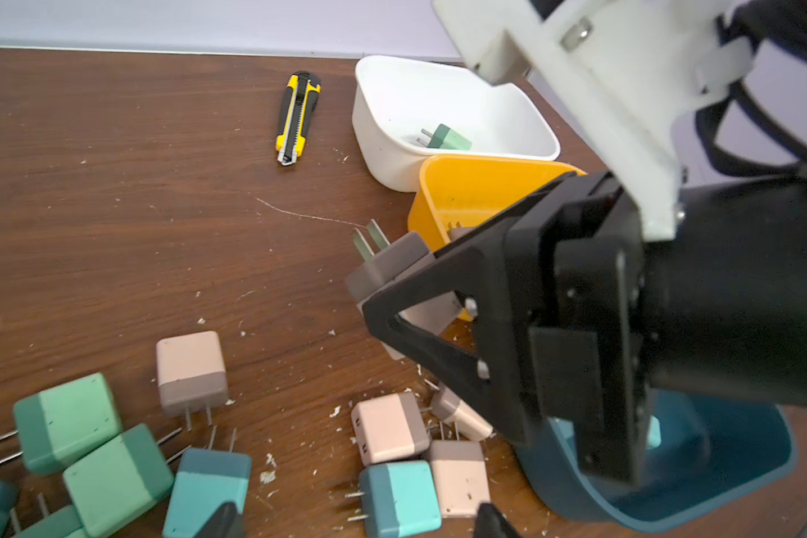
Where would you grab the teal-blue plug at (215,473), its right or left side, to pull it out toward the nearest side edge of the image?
Left
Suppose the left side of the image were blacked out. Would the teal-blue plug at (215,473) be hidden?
Yes
